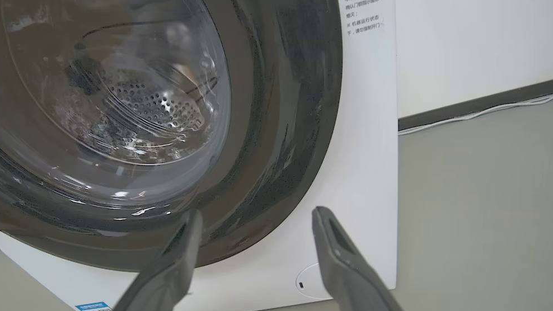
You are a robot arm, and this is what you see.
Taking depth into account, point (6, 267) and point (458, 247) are 124.2 cm apart.
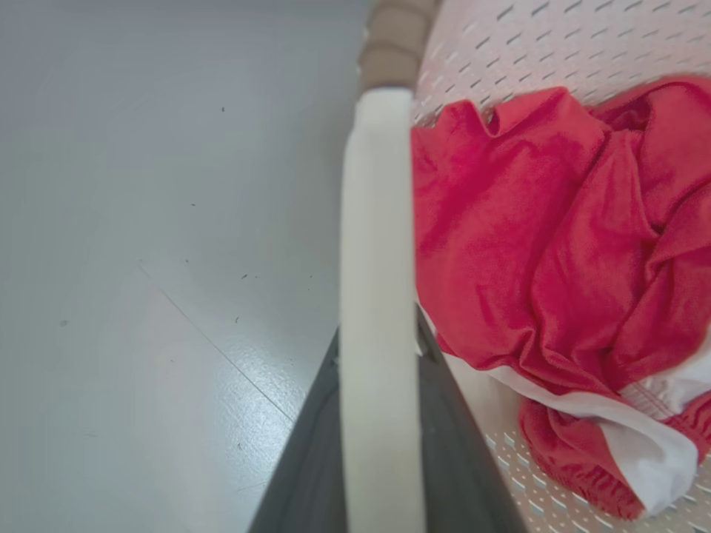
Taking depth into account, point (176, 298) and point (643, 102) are 26.1 cm apart.
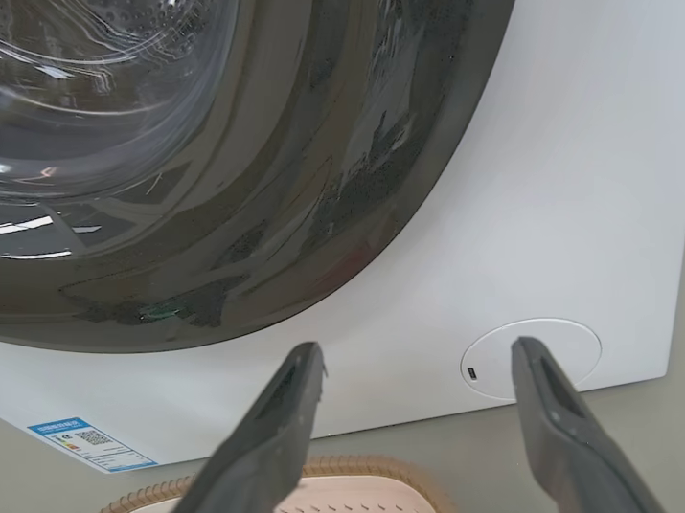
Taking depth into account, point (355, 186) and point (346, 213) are 1.7 cm apart.
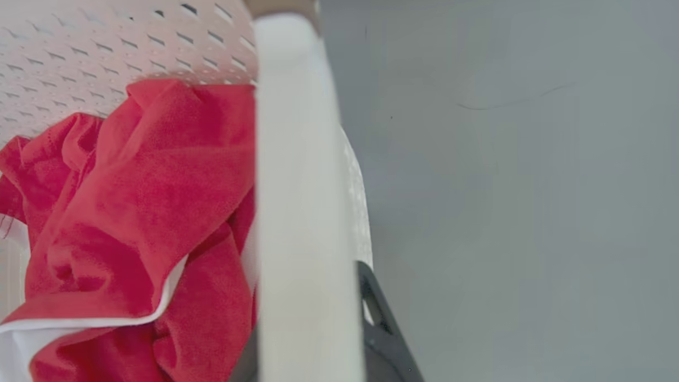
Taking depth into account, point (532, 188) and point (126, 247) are 18.0 cm apart.
